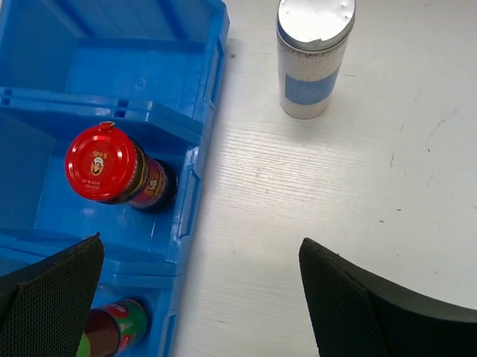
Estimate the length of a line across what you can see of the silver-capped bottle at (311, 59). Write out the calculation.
Real size ≈ 5.4 cm
Opposite edges: (278, 59), (342, 59)
Size in pixels = 342 - 278 = 64 px
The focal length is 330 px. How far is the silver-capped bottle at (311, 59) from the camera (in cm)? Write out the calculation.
Distance = focal length × real size / size in pixels = 330 × 5.4 / 64 = 27.8 cm
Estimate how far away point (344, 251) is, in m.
0.362
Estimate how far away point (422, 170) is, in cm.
35.6
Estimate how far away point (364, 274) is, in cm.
9.9
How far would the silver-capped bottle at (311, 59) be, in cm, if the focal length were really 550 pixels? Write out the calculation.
Distance = focal length × real size / size in pixels = 550 × 5.4 / 64 = 46.4 cm
